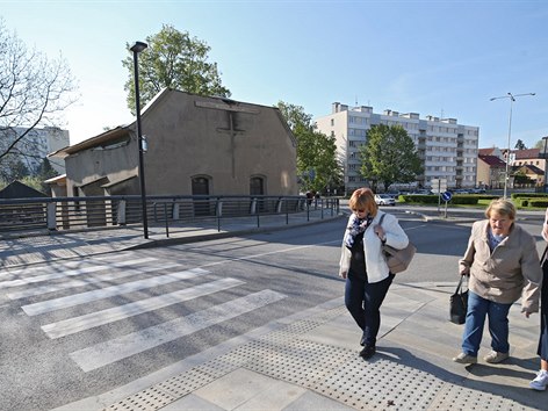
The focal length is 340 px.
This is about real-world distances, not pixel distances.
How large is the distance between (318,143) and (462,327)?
48.5 metres

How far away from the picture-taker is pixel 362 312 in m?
3.45

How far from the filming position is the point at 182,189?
1853 centimetres

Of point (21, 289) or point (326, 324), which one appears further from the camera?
point (21, 289)

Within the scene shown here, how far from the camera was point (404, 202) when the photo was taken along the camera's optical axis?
127 feet

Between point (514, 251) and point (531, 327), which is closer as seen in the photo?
point (514, 251)

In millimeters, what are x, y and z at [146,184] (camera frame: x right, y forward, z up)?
(-6217, 17186, 1061)

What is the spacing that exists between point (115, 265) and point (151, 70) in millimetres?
31408

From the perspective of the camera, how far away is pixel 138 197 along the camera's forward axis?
14565 millimetres

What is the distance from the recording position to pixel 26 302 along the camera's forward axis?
5650mm

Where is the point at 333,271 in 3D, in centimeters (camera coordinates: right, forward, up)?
(127, 704, -139)

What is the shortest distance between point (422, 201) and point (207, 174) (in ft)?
86.1

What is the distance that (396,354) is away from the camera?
3326 mm

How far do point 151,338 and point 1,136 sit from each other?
23474 mm

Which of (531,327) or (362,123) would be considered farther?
(362,123)

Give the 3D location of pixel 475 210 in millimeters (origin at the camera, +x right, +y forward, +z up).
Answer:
(15970, 25492, -413)

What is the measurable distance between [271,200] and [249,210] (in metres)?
1.97

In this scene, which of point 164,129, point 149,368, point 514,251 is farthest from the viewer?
point 164,129

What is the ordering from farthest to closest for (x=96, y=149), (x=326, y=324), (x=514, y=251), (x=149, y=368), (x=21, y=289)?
(x=96, y=149) → (x=21, y=289) → (x=326, y=324) → (x=149, y=368) → (x=514, y=251)

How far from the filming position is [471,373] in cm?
290

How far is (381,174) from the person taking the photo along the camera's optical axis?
5741cm

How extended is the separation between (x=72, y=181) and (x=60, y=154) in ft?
8.02

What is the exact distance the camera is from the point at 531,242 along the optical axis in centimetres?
265
